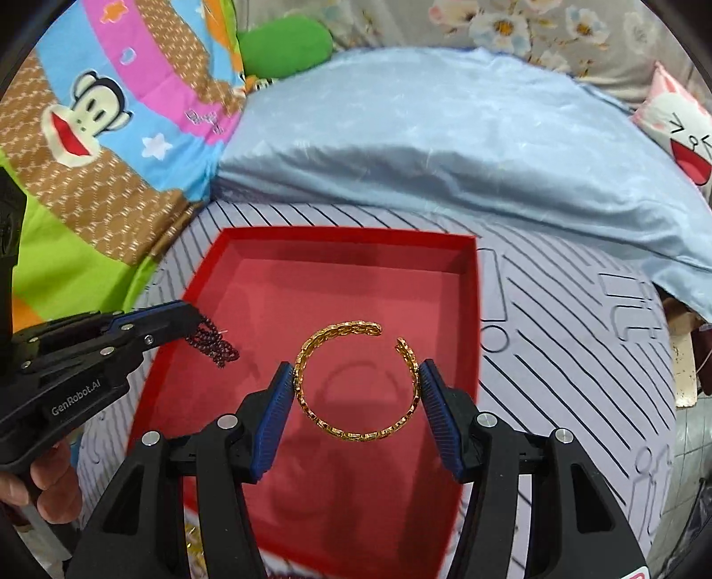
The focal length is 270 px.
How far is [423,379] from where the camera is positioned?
0.108 metres

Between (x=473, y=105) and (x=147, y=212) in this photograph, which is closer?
(x=147, y=212)

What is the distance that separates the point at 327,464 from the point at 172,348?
16.1cm

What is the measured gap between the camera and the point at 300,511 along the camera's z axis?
149mm

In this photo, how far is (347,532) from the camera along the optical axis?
13.8 cm

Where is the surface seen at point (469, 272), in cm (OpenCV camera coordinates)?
(8.6, -2.1, 19.9)

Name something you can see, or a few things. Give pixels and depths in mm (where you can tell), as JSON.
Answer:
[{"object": "shallow red box", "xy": [338, 238], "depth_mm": 230}, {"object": "light blue pillow", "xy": [467, 143], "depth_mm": 293}, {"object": "colourful cartoon blanket", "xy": [111, 134]}, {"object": "dark red bead bracelet", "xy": [214, 345]}, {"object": "gold braided open bangle", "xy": [356, 383]}]

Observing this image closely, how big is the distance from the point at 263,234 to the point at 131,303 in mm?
256

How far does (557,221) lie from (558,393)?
0.246 m

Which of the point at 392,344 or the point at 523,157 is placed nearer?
the point at 392,344

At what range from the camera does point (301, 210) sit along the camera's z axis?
31.2cm

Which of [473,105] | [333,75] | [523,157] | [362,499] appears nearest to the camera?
[362,499]

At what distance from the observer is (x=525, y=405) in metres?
0.164

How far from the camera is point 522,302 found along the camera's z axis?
0.207 metres

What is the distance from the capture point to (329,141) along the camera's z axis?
1.089 ft

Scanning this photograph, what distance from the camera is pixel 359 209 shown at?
0.995 ft

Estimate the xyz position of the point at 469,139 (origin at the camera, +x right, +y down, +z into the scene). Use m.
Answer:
(0.149, -0.212, 0.299)

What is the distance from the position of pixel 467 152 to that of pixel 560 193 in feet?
0.433
